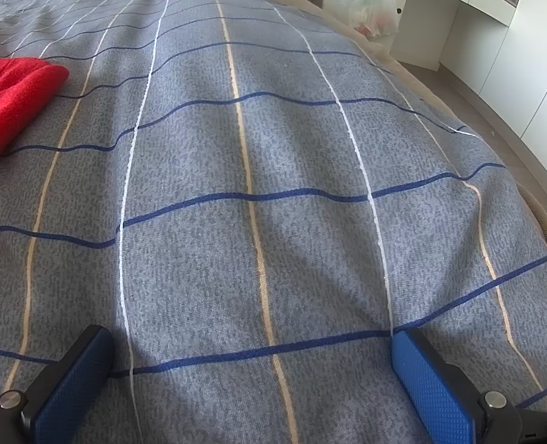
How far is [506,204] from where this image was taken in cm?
12.0

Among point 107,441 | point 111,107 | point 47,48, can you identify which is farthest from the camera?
point 47,48

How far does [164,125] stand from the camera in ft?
0.42

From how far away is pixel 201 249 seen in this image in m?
0.09

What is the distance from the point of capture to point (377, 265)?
10.1 centimetres

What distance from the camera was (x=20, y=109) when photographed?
0.12 m

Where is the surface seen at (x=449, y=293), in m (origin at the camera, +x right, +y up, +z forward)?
(0.059, -0.023, 0.096)

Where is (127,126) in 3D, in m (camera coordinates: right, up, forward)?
(-0.063, 0.042, 0.127)

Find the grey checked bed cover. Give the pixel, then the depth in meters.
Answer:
(247, 190), 0.111 meters

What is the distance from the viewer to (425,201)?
11.5cm

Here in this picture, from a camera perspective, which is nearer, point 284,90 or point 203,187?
point 203,187

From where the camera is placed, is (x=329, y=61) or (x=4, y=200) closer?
(x=4, y=200)

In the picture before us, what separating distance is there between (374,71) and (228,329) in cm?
16.9

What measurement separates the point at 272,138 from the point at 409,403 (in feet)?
0.34

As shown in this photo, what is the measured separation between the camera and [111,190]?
10.8cm

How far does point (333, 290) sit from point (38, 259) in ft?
0.33

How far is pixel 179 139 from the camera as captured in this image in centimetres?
12.1

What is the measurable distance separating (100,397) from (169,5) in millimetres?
325
